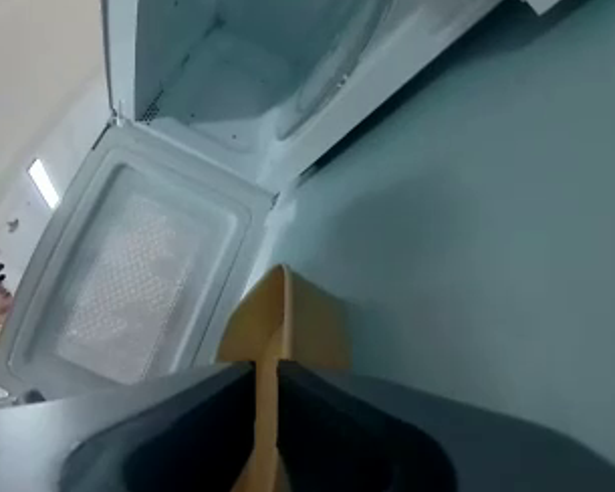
Operator: Is the spot at pixel (482, 349) farther from the camera than the spot at pixel (126, 363)?
Robot: no
Operator: Of the spot at pixel (247, 279) and the spot at pixel (436, 247), which has the smaller depth? Use a full sentence.
Robot: Weighing the spot at pixel (247, 279) against the spot at pixel (436, 247) for camera distance, the nearer is the spot at pixel (436, 247).
Operator: What's the 3D distance the spot at pixel (464, 297) to the spot at pixel (247, 279)? I need it in inches. Use a full sentence.
Robot: The spot at pixel (247, 279) lies at a distance from the spot at pixel (464, 297) of about 10.8 in.
